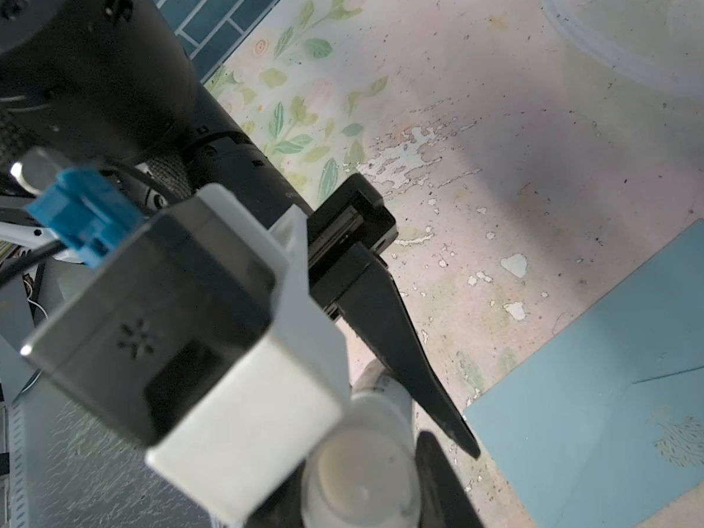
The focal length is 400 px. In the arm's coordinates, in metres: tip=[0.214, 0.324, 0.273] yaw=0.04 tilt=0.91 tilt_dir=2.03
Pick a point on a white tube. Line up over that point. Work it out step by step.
White tube: at (357, 493)
Spot straight below the gripper: (350, 454)
Error right in the image ~ 0.009 m
Error up in the image ~ -0.004 m
Image right, in the arm's axes = (cos(yaw), sin(yaw)) = (cos(0.04), sin(0.04)) = (0.999, 0.040)
Image up, in the arm's axes = (-sin(yaw), cos(yaw)) = (-0.040, 0.999)
Move = error right * image right + error up * image up = 0.009 * (0.999, 0.040) + (-0.004) * (-0.040, 0.999) = (0.009, -0.004) m
Target = tip + move = (0.214, 0.324) + (0.009, -0.004) = (0.223, 0.320) m
Length of the move = sqrt(0.009**2 + (-0.004)**2) = 0.010 m
Already lined up (within 0.02 m)? 0.010 < 0.02, so yes
